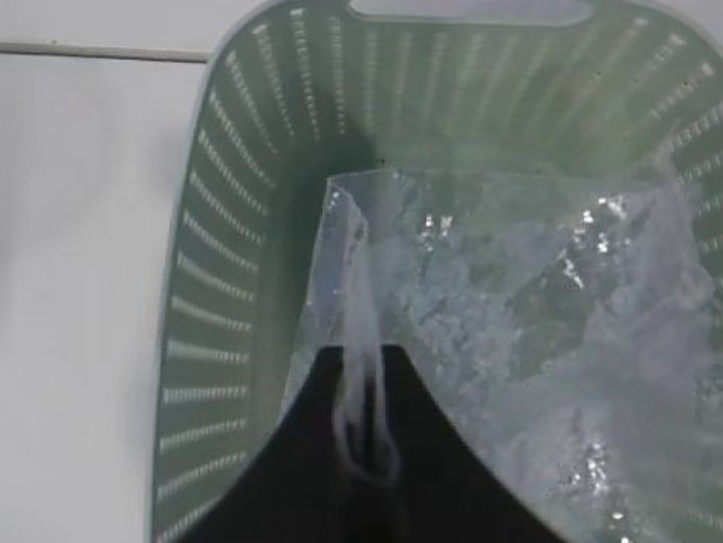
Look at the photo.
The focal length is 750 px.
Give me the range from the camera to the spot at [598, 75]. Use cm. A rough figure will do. The camera is 23 cm from the spot at [598, 75].
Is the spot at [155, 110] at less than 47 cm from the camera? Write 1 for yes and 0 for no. 1
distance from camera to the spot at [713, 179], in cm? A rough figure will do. Somewhere near 22 cm.
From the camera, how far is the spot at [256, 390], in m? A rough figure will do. It's about 0.25 m away.
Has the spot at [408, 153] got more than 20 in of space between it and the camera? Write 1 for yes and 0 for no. 0
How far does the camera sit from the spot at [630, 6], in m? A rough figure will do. Roughly 0.20 m from the viewpoint.
